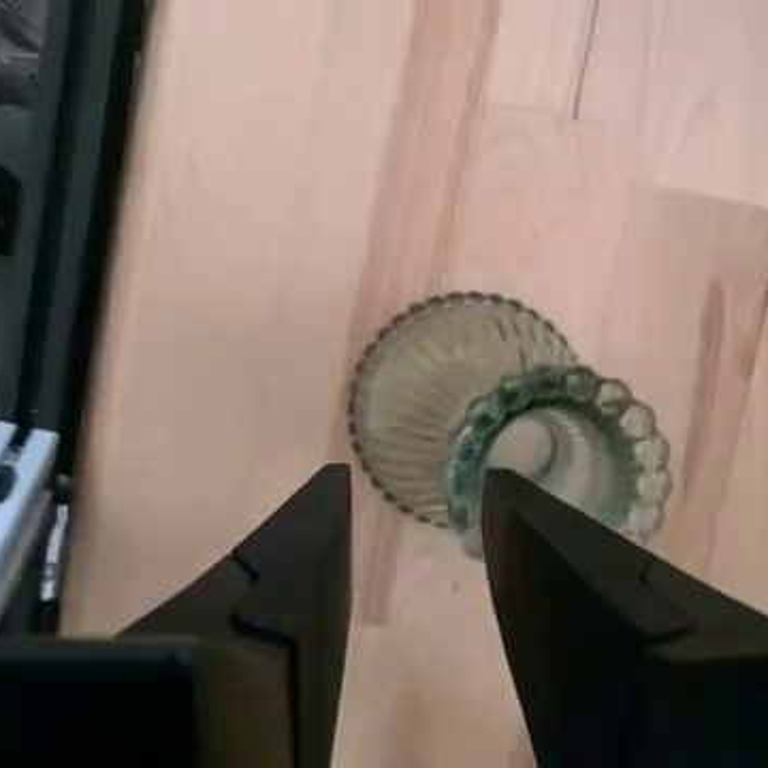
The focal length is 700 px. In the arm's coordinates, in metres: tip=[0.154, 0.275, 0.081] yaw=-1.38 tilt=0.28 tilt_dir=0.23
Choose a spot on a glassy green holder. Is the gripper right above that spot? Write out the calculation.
Glassy green holder: at (464, 372)
Spot straight below the gripper: (402, 427)
Gap right in the image ≈ 0.017 m
Gap up in the image ≈ 0.016 m
Image right, in the arm's axes = (cos(yaw), sin(yaw)) = (cos(-1.38), sin(-1.38)) = (0.190, -0.982)
Image up, in the arm's axes = (-sin(yaw), cos(yaw)) = (0.982, 0.190)
Move = gap right × image right + gap up × image up = 0.017 × (0.190, -0.982) + 0.016 × (0.982, 0.190) = (0.019, -0.014) m
New position = tip + move = (0.154, 0.275) + (0.019, -0.014) = (0.173, 0.261) m
Distance to move = √(0.019² + (-0.014)²) = 0.024 m
Lined up (within 0.02 m)? 0.024 ≥ 0.02, so no
